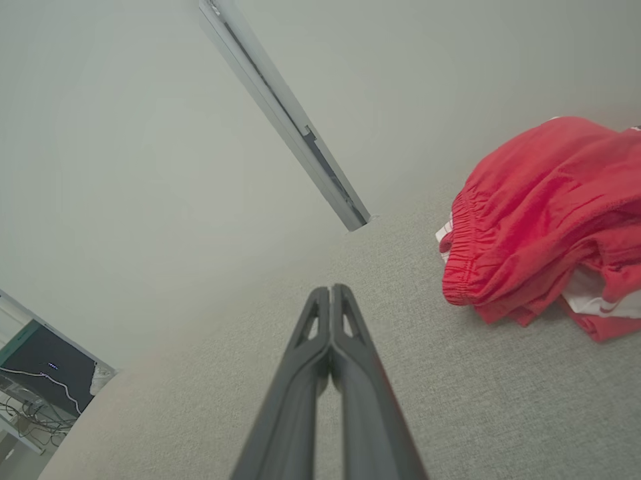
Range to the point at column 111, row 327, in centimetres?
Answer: 102.7
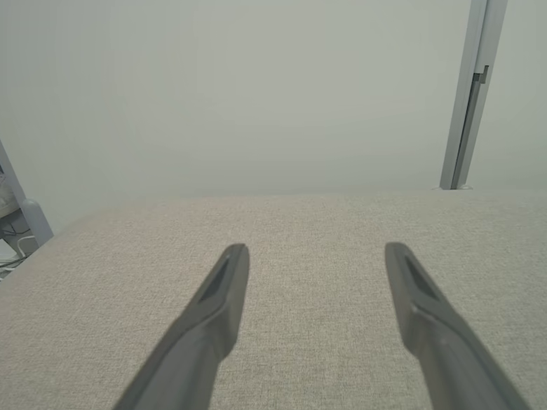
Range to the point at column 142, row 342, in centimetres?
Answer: 27.0
